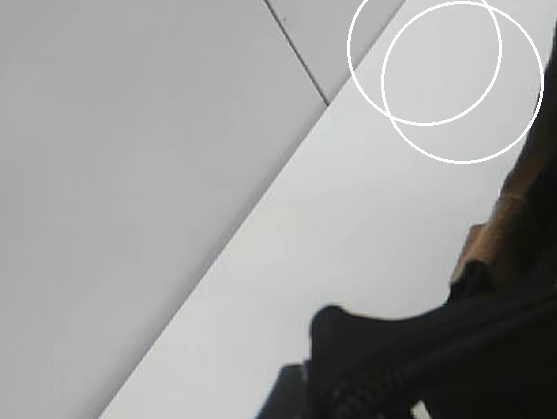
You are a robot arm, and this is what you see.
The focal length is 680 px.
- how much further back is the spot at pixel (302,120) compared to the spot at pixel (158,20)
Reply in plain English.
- The gap is 4.6 inches.
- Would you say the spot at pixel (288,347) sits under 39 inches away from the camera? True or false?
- True.
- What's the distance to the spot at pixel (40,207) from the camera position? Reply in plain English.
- 17.9 inches, roughly.
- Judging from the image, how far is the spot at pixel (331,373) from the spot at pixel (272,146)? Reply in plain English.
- Around 18.8 inches, point to point.
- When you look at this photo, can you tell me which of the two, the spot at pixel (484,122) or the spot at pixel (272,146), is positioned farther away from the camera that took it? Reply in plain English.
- It's the spot at pixel (272,146).
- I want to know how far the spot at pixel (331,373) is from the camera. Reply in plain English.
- 4.2 inches from the camera.
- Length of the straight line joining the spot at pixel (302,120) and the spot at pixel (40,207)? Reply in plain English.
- ~9.2 inches
